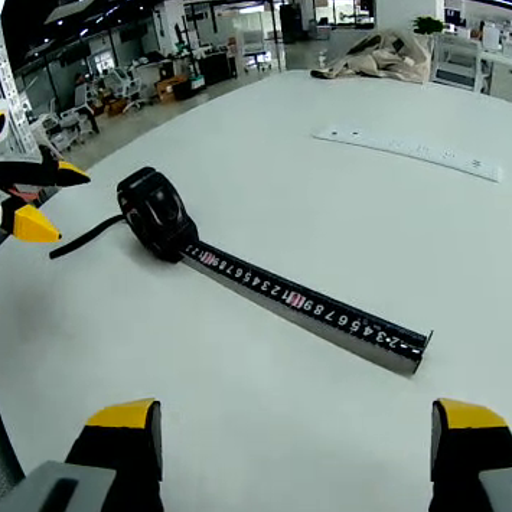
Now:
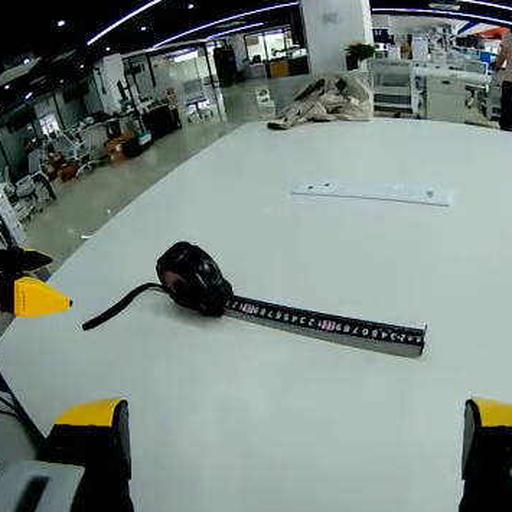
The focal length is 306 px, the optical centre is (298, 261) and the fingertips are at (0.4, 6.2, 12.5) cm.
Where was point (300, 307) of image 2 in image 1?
[266, 268]
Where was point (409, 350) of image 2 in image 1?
[400, 363]
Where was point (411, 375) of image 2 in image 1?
[399, 396]
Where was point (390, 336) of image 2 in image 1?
[376, 335]
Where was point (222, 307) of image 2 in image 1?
[180, 252]
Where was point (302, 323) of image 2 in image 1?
[264, 290]
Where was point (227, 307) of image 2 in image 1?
[185, 253]
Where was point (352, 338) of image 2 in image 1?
[324, 326]
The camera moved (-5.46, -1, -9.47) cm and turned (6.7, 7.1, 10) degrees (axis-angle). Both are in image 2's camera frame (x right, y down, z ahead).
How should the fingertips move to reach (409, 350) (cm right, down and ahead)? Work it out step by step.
Same point in image 1: (400, 363)
Lens distortion: too large to triangulate
Estimated depth ≈ 28.2 cm
Right of the camera ≈ 11.1 cm
Down from the camera ≈ 8.9 cm
Offset = (right, down, depth) − fingertips = (11.1, 8.9, 28.2) − (0.4, 6.2, 12.5) = (10.7, 2.7, 15.7) cm
Would closing now pinch that exact spot? no
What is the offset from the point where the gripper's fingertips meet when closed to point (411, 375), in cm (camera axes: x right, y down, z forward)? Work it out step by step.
Same point in image 1: (399, 396)
Lens distortion: significant, but it mostly cancels in the depth
Corrected for the turn = (399, 396) rotated by (-6.7, -7.1, -10) degrees = (388, 418)
Disparity in y = 418 − 375 = 43 px
Pixels from centre = 418 − 261 = 157 px
Depth = (focal length × move down − pixels from centre × move ahead) ÷ disparity = (306 × (-1) − 157 × (-9.47)) ÷ 43 = (-306 − (-1486.79)) ÷ 43 = 1180.79 ÷ 43 = 27.5 cm
Right of the camera ≈ 11.3 cm
Down from the camera ≈ 11.4 cm
Offset = (right, down, depth) − fingertips = (11.3, 11.4, 27.5) − (0.4, 6.2, 12.5) = (10.9, 5.2, 15.0) cm
Would closing now pinch that exact spot? no
